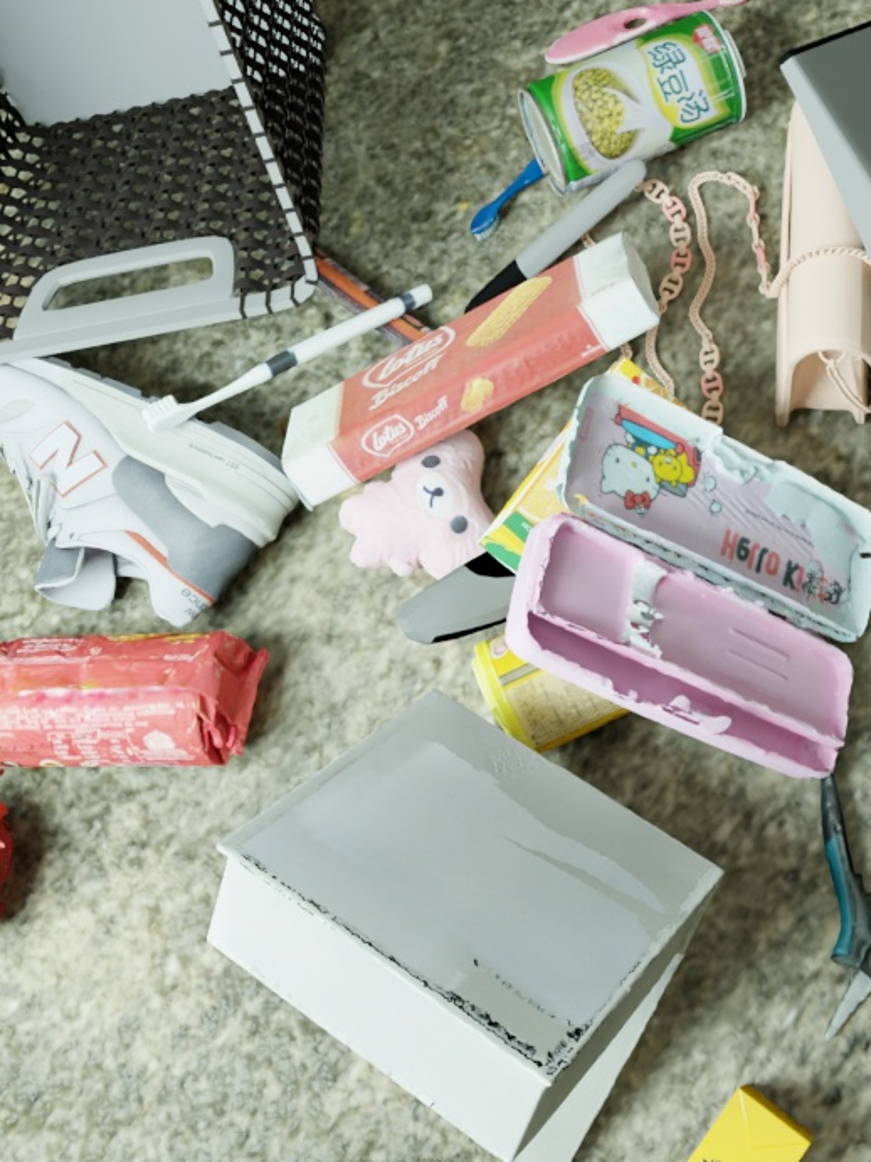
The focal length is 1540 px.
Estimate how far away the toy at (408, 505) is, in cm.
86.1
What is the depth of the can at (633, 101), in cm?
90.0
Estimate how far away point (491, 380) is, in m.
0.835
